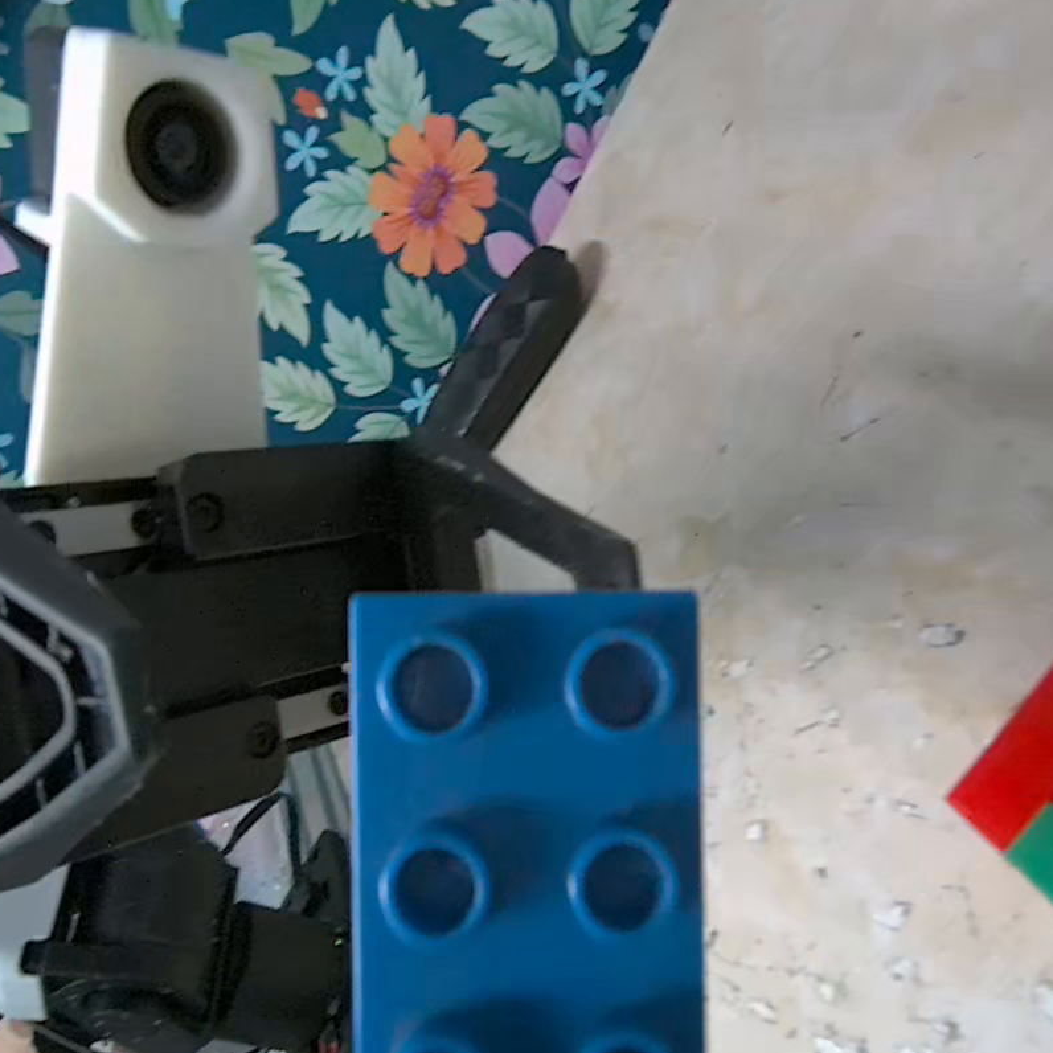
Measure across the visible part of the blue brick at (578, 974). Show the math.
Actual span ≈ 3.1 cm
Edge pixels: (352, 978), (703, 972)
Span in the image = sqrt((703 - 352)^2 + (978 - 972)^2) = 351 px
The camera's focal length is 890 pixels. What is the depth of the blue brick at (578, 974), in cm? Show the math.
Depth = focal length * actual span / span in the image = 890 * 3.1 / 351 = 7.9 cm
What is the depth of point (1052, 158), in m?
0.29
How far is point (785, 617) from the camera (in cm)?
31.6
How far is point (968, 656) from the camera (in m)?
0.25
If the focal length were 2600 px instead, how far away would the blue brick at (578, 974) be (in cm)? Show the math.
Depth = focal length * actual span / span in the image = 2600 * 3.1 / 351 = 23.0 cm
